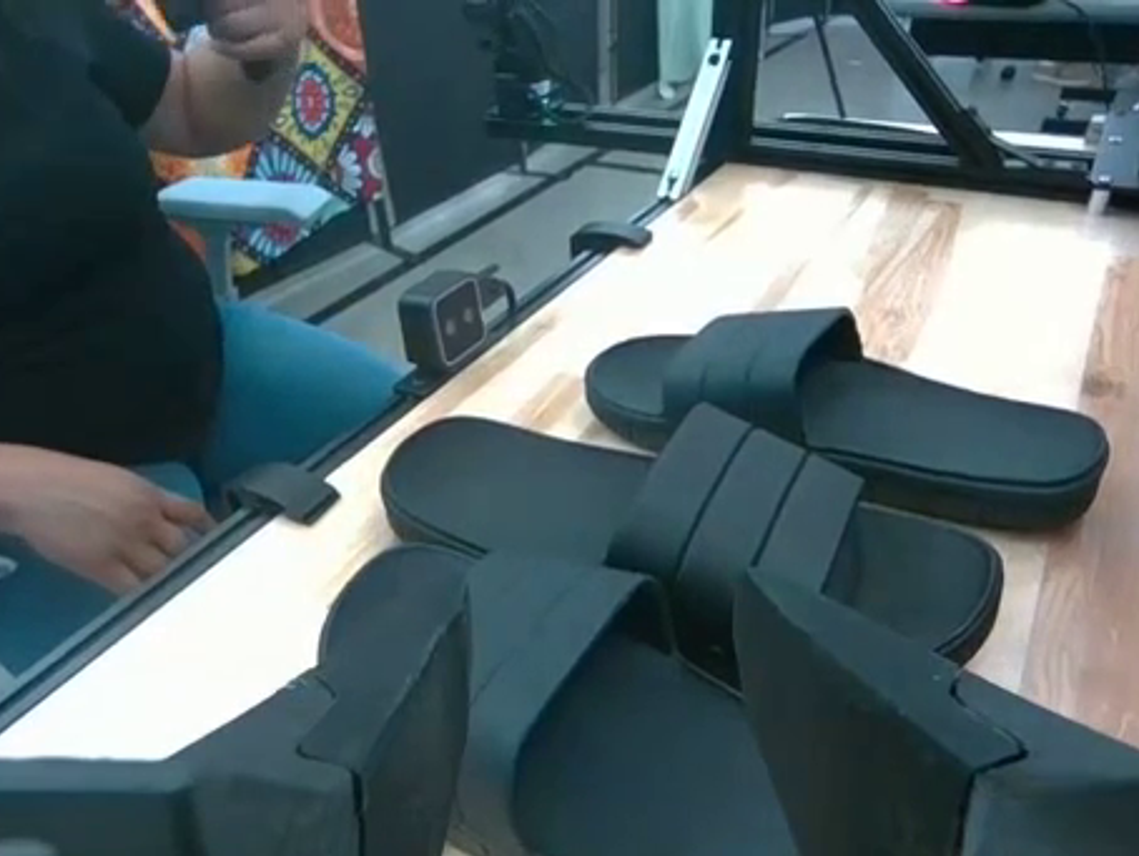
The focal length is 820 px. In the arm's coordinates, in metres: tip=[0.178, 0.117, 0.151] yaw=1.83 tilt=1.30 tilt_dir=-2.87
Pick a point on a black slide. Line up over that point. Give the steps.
Black slide: pixel (964, 455)
Going straight down, the gripper lands: below the image
Error right in the image ≈ 0.173 m
Error up in the image ≈ 0.213 m
Image right, in the arm's axes = (cos(yaw), sin(yaw)) = (cos(1.83), sin(1.83)) = (-0.256, 0.967)
Image up, in the arm's axes = (-sin(yaw), cos(yaw)) = (-0.967, -0.256)
Move = error right * image right + error up * image up = 0.173 * (-0.256, 0.967) + 0.213 * (-0.967, -0.256) = (-0.250, 0.113) m
Target = tip + move = (0.178, 0.117) + (-0.250, 0.113) = (-0.072, 0.230) m
Distance to move = sqrt((-0.250)^2 + 0.113^2) = 0.274 m
Lined up before moving (within 0.02 m)? 0.274 >= 0.02, so no
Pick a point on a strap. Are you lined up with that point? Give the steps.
Strap: pixel (736, 365)
Going straight down, the gripper lands: below the image
Error right in the image ≈ 0.078 m
Error up in the image ≈ 0.256 m
Image right, in the arm's axes = (cos(yaw), sin(yaw)) = (cos(1.83), sin(1.83)) = (-0.256, 0.967)
Image up, in the arm's axes = (-sin(yaw), cos(yaw)) = (-0.967, -0.256)
Move = error right * image right + error up * image up = 0.078 * (-0.256, 0.967) + 0.256 * (-0.967, -0.256) = (-0.268, 0.010) m
Target = tip + move = (0.178, 0.117) + (-0.268, 0.010) = (-0.090, 0.127) m
Distance to move = sqrt((-0.268)^2 + 0.010^2) = 0.268 m
Lined up (within 0.02 m)? 0.268 >= 0.02, so no
